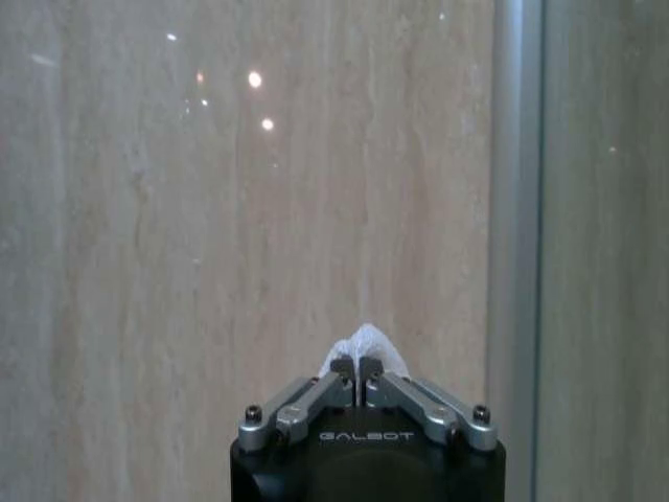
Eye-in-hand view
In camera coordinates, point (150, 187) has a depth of 32 cm.
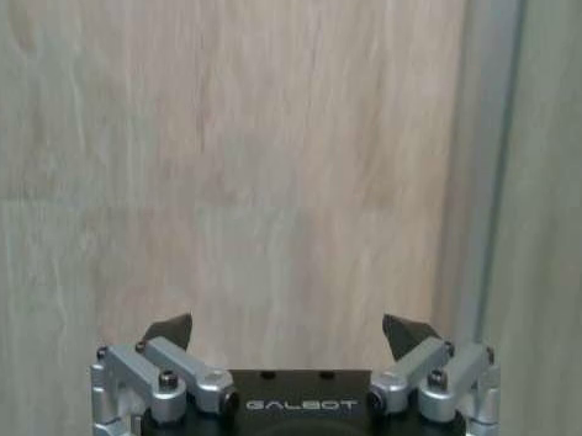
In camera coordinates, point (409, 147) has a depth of 40 cm.
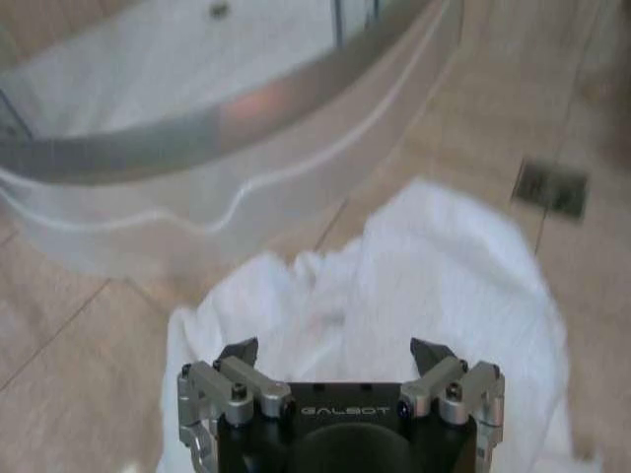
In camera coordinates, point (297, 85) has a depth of 45 cm.
